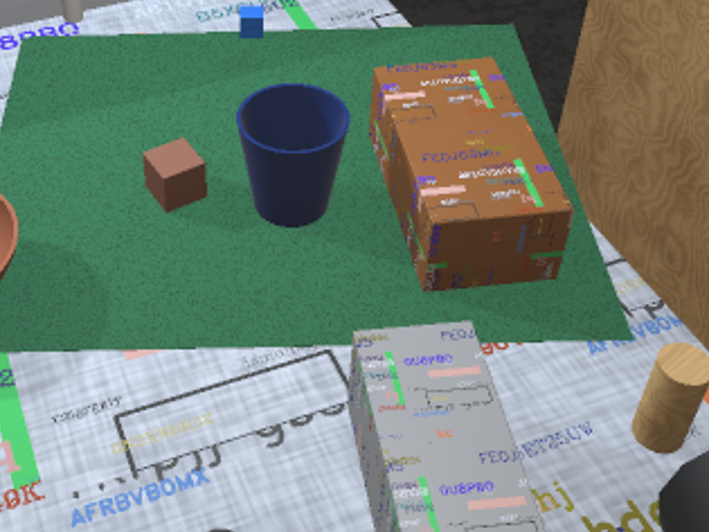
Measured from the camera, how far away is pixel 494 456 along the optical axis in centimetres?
56.9

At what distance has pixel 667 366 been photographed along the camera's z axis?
24.64 inches

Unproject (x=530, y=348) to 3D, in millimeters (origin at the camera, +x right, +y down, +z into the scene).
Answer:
(112, 52, 714)

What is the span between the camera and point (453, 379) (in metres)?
0.601

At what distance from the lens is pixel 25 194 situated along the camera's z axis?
783mm

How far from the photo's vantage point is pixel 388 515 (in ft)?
1.859

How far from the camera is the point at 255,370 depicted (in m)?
0.685

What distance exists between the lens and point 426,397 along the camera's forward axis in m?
0.591

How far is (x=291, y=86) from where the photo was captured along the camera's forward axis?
2.503 feet

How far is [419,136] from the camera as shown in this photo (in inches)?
29.66
